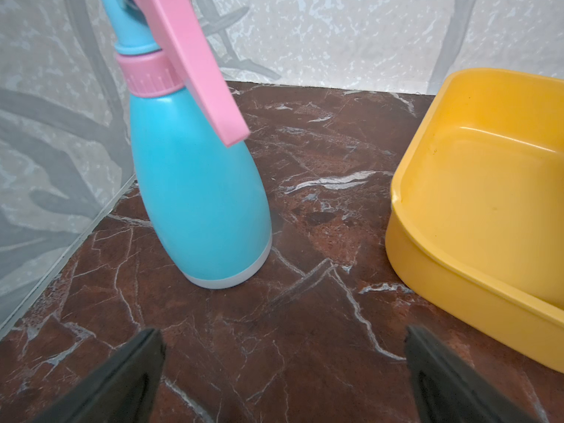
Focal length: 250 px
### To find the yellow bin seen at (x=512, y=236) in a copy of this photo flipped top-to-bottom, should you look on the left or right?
right

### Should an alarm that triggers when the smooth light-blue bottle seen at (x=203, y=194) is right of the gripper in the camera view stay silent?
yes

